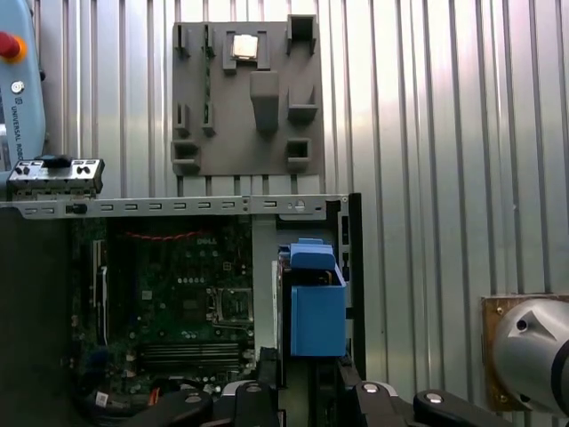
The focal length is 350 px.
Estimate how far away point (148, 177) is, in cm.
48.7
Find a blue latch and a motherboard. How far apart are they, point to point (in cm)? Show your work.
Blue latch: pixel (316, 304), depth ≈ 12.7 cm
Motherboard: pixel (163, 285), depth ≈ 46.7 cm
Offset in the image plane ≈ 18.3 cm
Depth offset = 46.7 - 12.7 = 34.0 cm
Straight-line distance = √(offset in the image plane² + depth offset²) = √(18.3² + 34.0²) = 38.6 cm
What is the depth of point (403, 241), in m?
0.492
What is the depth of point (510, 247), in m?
0.495
